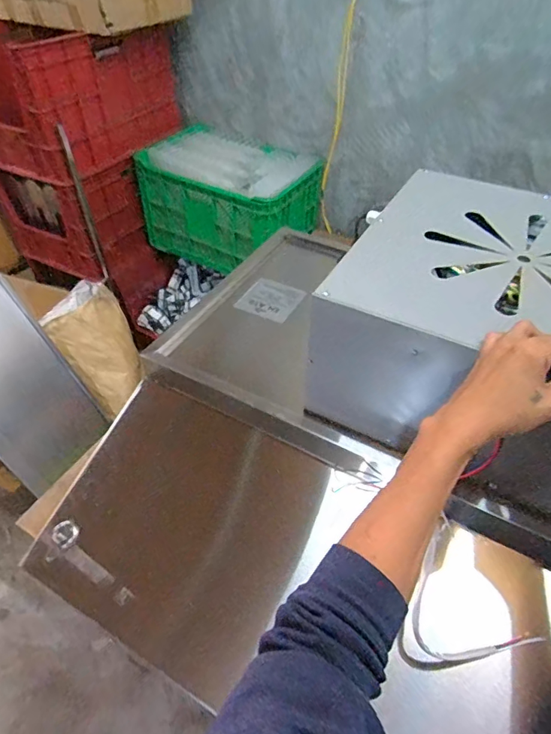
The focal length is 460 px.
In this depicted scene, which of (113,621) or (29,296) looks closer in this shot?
(113,621)

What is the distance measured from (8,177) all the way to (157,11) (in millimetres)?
655

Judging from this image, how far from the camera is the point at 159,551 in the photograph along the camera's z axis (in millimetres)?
676

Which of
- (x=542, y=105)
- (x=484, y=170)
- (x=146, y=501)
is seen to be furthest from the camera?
(x=484, y=170)

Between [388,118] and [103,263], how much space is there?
36.63 inches

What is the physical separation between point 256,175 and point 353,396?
98.8cm

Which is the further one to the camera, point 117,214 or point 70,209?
point 117,214

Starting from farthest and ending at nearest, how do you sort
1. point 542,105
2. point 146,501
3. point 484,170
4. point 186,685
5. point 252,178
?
1. point 252,178
2. point 484,170
3. point 542,105
4. point 146,501
5. point 186,685

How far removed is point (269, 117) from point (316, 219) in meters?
0.34

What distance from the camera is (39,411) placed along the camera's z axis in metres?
1.41

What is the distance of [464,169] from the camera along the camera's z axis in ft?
4.14

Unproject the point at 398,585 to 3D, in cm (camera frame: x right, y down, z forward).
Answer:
(9.1, 16.2, 34.1)

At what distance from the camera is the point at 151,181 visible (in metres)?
1.39

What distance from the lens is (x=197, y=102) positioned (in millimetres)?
1477

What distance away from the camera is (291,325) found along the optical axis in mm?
816

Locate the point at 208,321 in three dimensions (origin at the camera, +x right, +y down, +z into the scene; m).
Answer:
(-0.123, -0.083, 0.850)

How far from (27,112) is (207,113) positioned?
548mm

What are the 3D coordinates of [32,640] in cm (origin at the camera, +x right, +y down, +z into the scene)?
(-71.7, 80.8, 136.0)

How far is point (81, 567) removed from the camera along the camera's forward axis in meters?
0.65

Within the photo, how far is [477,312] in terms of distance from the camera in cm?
50.6

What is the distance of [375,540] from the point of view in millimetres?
352

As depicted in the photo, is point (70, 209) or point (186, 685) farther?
point (70, 209)

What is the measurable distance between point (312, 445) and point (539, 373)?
0.34 metres
